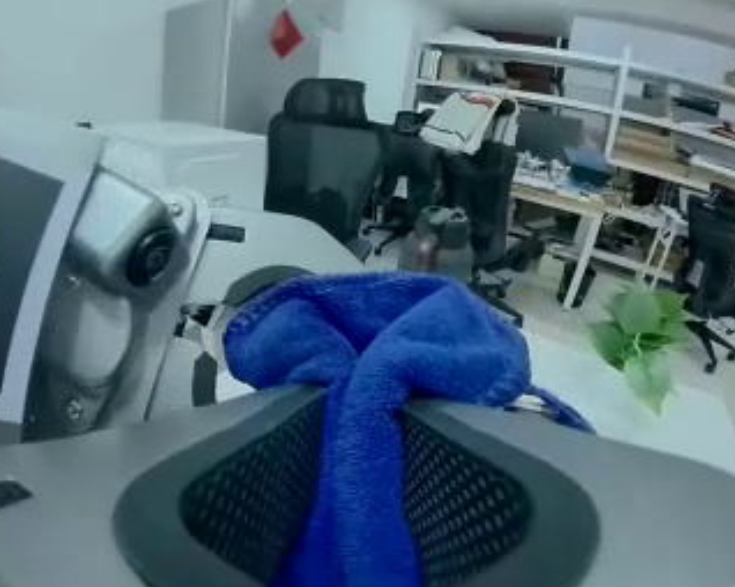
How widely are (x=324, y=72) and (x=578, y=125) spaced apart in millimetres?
1933

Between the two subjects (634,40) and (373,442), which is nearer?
(373,442)

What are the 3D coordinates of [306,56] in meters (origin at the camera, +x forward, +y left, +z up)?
(1.247, 0.267, 0.997)

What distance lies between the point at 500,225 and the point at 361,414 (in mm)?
1677

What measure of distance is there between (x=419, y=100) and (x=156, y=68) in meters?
2.666

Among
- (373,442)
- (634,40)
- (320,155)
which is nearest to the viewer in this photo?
(373,442)

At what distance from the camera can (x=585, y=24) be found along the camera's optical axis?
2.912 metres

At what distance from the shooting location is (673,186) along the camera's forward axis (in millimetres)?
2439

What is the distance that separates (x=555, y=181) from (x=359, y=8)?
1.864m

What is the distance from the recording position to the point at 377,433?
0.103 m

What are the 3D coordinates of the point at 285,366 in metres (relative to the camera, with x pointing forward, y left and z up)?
(0.110, 0.026, -0.023)

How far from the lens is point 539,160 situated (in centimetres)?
243.2

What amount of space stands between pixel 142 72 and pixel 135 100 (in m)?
0.129

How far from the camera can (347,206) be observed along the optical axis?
1187mm

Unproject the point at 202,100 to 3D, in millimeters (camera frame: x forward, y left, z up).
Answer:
(1125, 647, 719)

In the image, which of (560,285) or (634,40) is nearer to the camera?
(560,285)

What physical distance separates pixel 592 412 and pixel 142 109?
185.0 cm

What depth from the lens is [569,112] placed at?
2.616 meters

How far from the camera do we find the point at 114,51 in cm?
101.9

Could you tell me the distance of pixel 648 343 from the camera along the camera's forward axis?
0.414m

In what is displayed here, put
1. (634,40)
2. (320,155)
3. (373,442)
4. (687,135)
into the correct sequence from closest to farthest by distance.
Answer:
1. (373,442)
2. (320,155)
3. (687,135)
4. (634,40)

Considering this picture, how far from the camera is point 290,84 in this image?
4.115 feet
